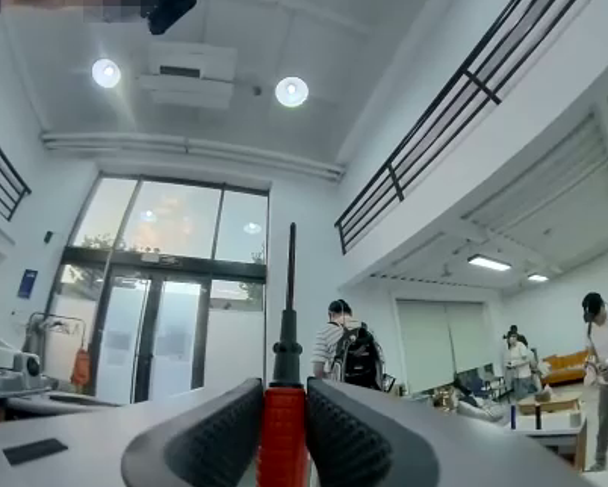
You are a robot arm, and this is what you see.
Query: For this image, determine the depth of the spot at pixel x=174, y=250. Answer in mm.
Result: 3448 mm
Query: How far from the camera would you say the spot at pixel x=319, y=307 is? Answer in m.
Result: 3.624 m
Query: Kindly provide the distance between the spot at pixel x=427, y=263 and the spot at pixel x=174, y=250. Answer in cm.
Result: 427.5 cm
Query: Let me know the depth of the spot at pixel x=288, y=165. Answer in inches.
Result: 177.5 in
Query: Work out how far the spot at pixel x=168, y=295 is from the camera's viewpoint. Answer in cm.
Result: 310.2 cm
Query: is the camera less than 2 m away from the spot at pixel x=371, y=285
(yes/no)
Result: no
